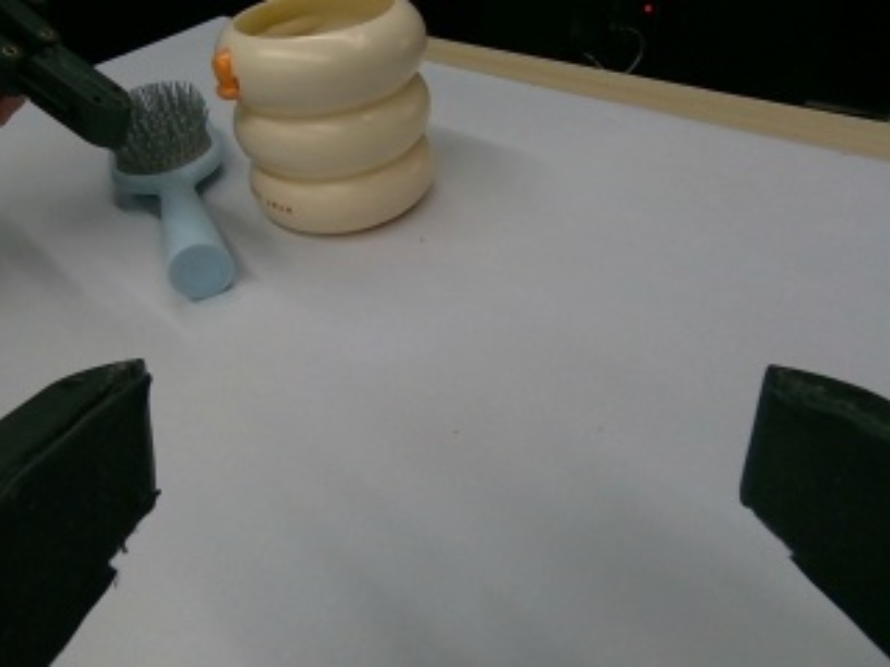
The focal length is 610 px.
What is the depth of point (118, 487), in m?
0.08
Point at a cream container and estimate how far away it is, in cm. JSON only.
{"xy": [318, 59], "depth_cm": 25.7}
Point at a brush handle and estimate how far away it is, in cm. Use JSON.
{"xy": [201, 265], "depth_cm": 28.6}
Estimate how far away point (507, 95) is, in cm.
42.7
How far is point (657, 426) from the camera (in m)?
0.21
